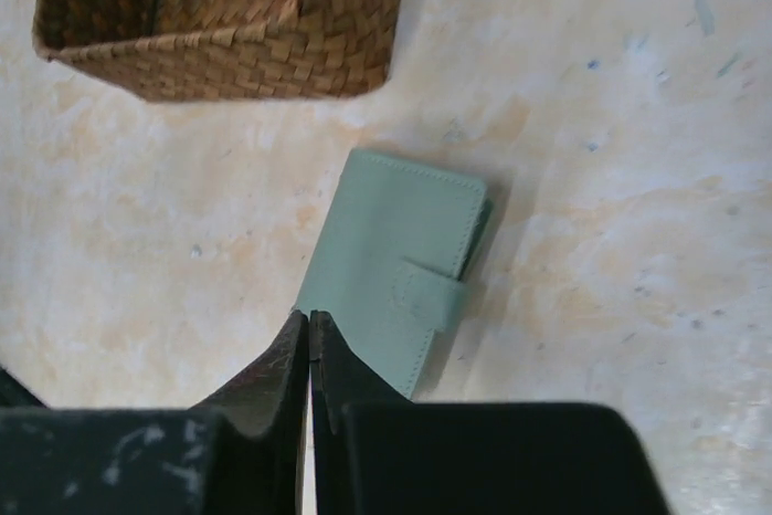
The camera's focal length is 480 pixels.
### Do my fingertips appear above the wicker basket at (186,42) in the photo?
No.

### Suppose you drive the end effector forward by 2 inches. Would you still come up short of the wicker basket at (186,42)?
yes

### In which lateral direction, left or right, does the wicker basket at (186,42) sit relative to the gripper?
My answer: left.

